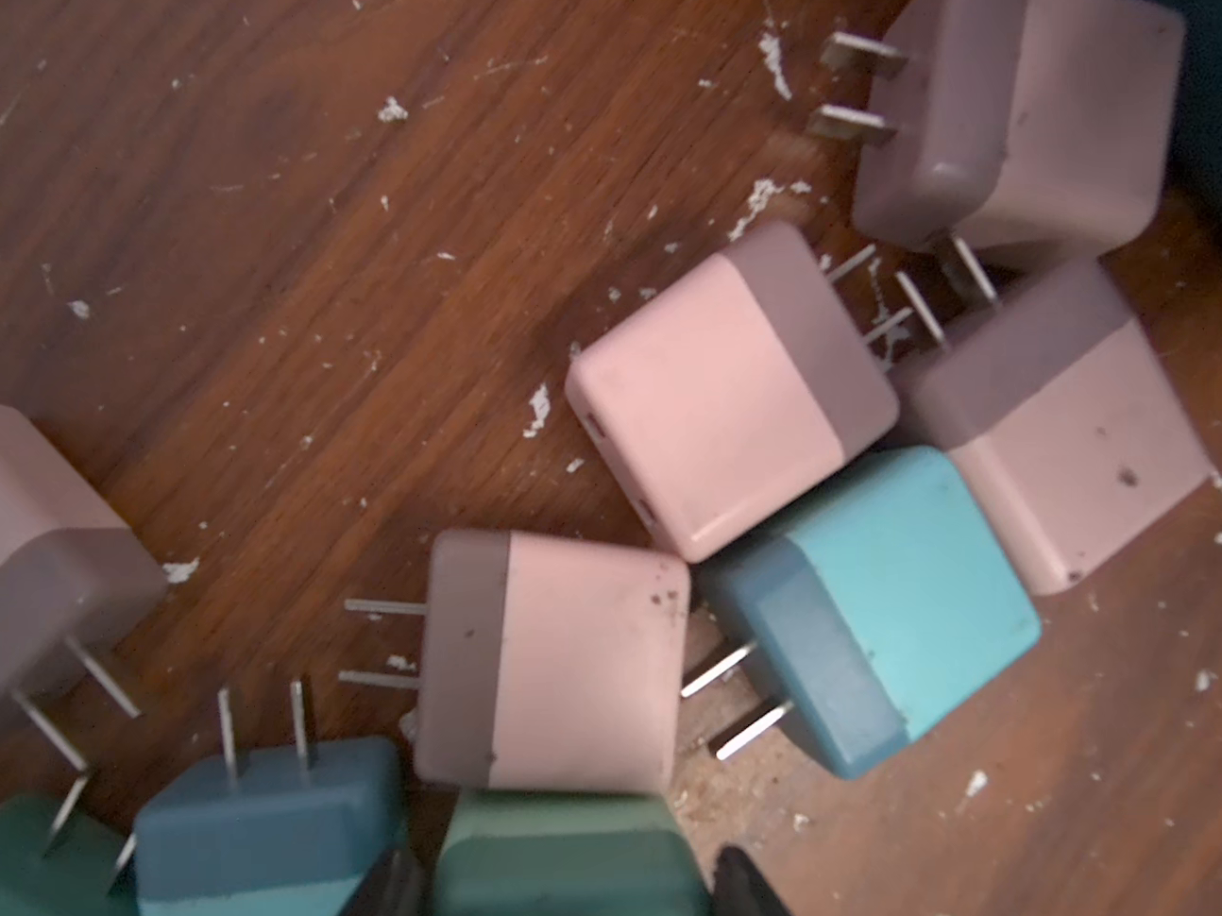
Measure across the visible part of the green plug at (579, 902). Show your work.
Physical span ≈ 3.6 cm
Endpoints: (432, 902), (710, 902)
Span in the image = 710 − 432 = 278 px
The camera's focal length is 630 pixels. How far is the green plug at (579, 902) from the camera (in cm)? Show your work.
Depth = focal length × physical span / span in the image = 630 × 3.6 / 278 = 8.2 cm
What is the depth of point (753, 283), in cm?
10.8
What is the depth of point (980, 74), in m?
0.111
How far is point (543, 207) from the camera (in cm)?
13.3
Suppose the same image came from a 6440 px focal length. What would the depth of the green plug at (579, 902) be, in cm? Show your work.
Depth = focal length × physical span / span in the image = 6440 × 3.6 / 278 = 83.4 cm
